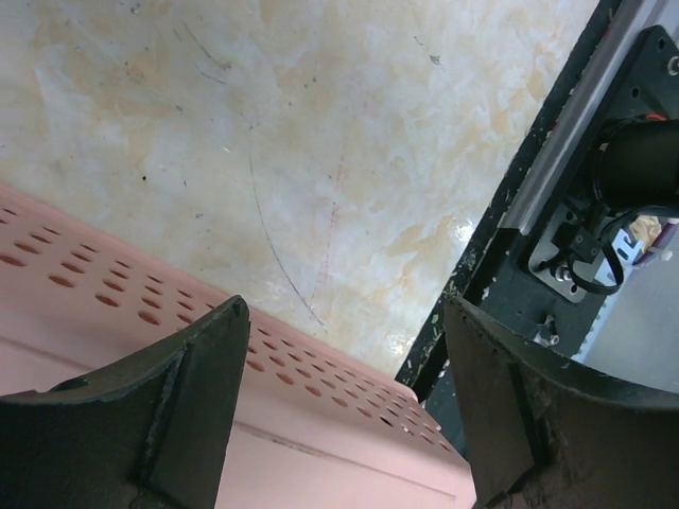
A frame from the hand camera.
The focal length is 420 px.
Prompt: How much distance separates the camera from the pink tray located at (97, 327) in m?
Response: 0.121 m

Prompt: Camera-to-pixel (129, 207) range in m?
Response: 0.191 m

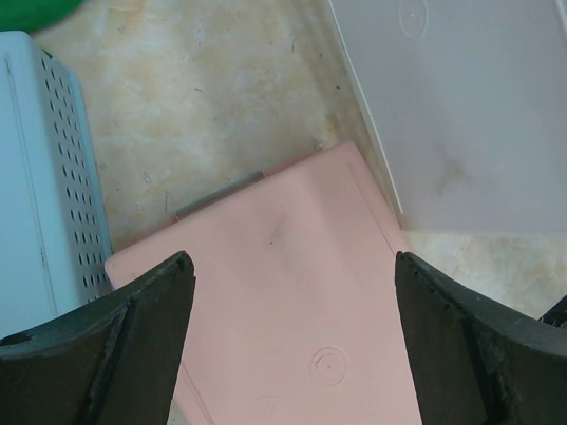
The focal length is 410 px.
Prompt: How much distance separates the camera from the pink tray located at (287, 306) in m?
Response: 0.274 m

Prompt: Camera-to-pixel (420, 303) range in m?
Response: 0.116 m

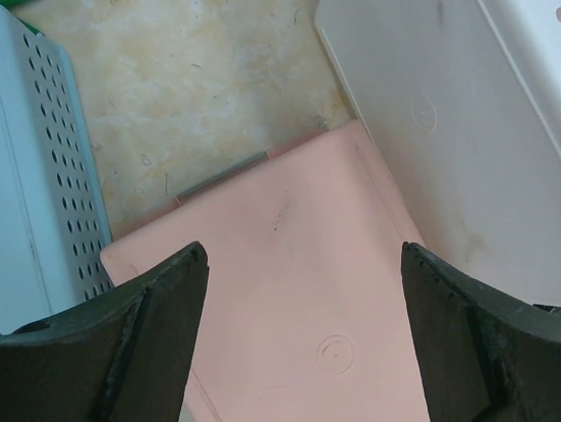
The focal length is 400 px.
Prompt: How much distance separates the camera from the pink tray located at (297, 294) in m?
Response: 0.258 m

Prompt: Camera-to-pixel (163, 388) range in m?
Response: 0.106 m

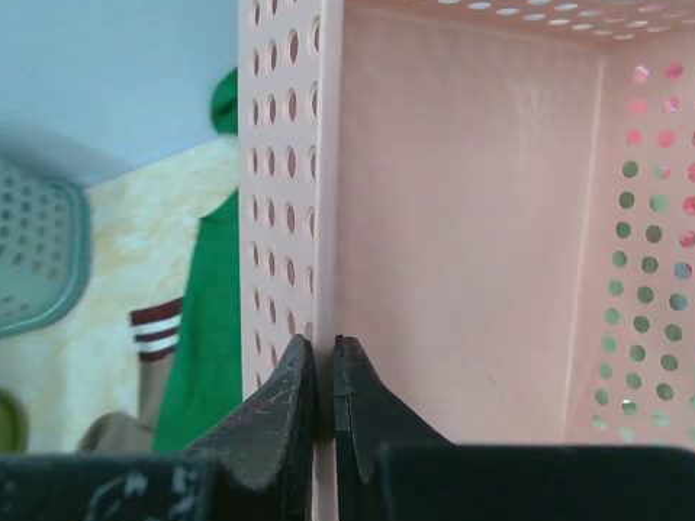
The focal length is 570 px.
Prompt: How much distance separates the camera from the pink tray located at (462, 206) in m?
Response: 0.261 m

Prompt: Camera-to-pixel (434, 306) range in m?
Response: 0.260 m

